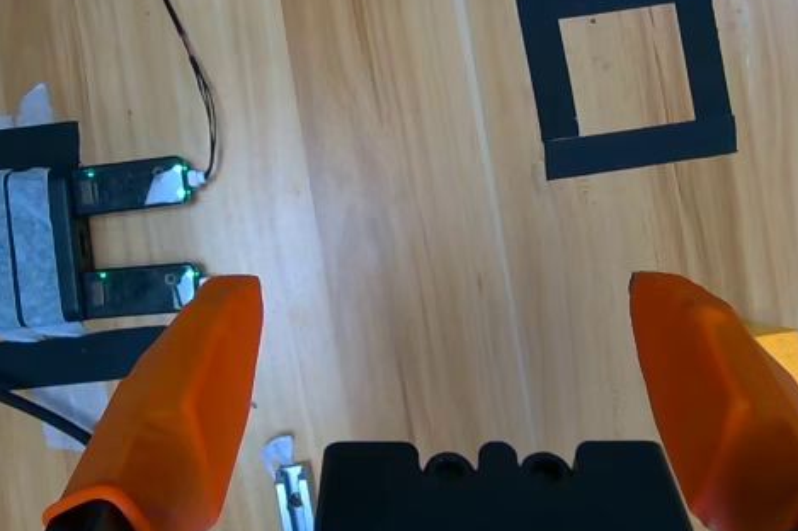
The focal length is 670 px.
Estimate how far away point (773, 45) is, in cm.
34.8
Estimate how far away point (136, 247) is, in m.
0.331
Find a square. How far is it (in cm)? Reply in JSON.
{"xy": [638, 147], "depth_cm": 34.4}
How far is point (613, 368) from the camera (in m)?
0.344
